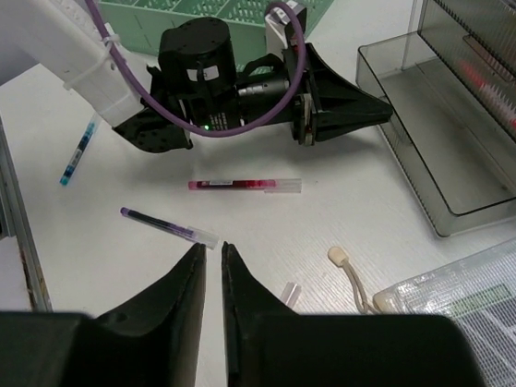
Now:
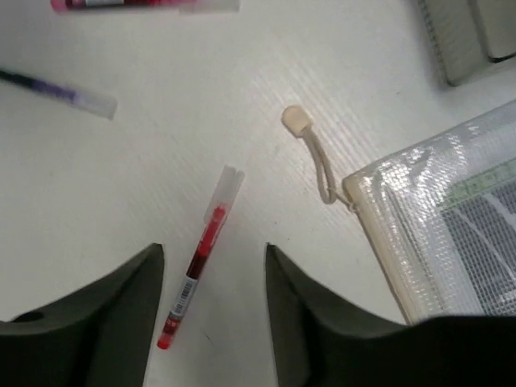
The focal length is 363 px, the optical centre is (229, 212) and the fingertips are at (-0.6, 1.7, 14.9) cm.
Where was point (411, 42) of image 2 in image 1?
[411, 211]
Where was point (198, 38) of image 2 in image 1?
[274, 206]
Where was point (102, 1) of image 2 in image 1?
[218, 184]
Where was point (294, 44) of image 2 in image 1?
[335, 212]
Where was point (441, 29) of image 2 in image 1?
[427, 203]
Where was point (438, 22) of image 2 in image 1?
[425, 199]
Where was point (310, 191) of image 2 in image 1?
[349, 304]
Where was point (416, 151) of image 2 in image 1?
[423, 278]
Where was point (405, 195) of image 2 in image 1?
[419, 307]
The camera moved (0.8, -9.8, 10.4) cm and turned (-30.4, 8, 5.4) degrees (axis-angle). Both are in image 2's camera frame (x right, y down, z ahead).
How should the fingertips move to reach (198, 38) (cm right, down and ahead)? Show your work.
Same point in image 1: (274, 206)
Lens distortion: small
With the camera's turn undone = (274, 206) rotated by (30.4, -8, -5.4) degrees = (214, -11)
Parallax in y = -11 - 38 = -49 px
Pixels from centre = -11 - 212 = -223 px
Depth = (focal length * move down - pixels from centre * move ahead) / parallax = (363 * (-9.8) - (-223) * 10.4) / (-49) = (-3557.4 - (-2319.2)) / (-49) = -1238.2 / (-49) = 25.3 cm
Right of the camera = (x - centre x) * depth / focal length = (198 - 229) * 25.3 / 363 = -2.2 cm
Down from the camera = (y - centre y) * depth / focal length = (38 - 212) * 25.3 / 363 = -12.1 cm
From the fingertips = (right, down, depth) - fingertips = (-2.2, -12.1, 25.3) - (-0.6, 1.7, 14.9) = (-1.6, -13.8, 10.4) cm
Between the fingers? no
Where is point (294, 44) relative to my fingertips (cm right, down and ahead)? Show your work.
Same point in image 1: (335, 212)
Lens distortion: small
With the camera's turn undone = (335, 212) rotated by (30.4, -8, -5.4) degrees = (283, -7)
Parallax in y = -7 - 44 = -51 px
Pixels from centre = -7 - 212 = -219 px
Depth = (focal length * move down - pixels from centre * move ahead) / parallax = (363 * (-9.8) - (-219) * 10.4) / (-51) = (-3557.4 - (-2277.6)) / (-51) = -1279.8 / (-51) = 25.1 cm
Right of the camera = (x - centre x) * depth / focal length = (294 - 229) * 25.1 / 363 = 4.5 cm
Down from the camera = (y - centre y) * depth / focal length = (44 - 212) * 25.1 / 363 = -11.6 cm
From the fingertips = (right, down, depth) - fingertips = (4.5, -11.6, 25.1) - (-0.6, 1.7, 14.9) = (5.1, -13.3, 10.2) cm
Between the fingers? no
